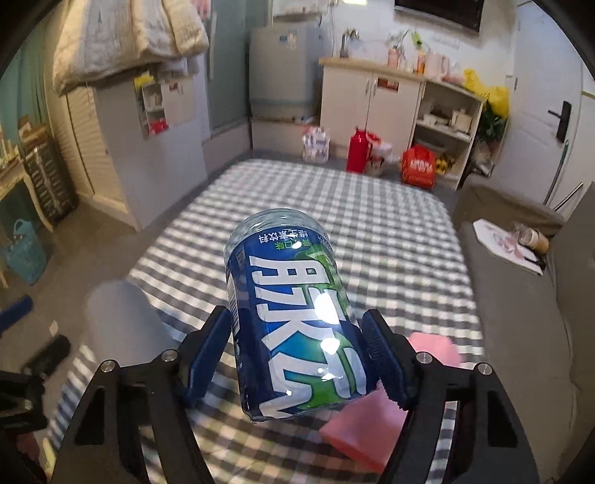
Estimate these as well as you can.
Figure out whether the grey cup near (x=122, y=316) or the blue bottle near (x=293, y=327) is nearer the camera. The blue bottle.
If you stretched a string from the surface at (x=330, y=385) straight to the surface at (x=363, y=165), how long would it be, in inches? 58.1 inches.
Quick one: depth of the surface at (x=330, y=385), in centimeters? 7.6 centimeters.
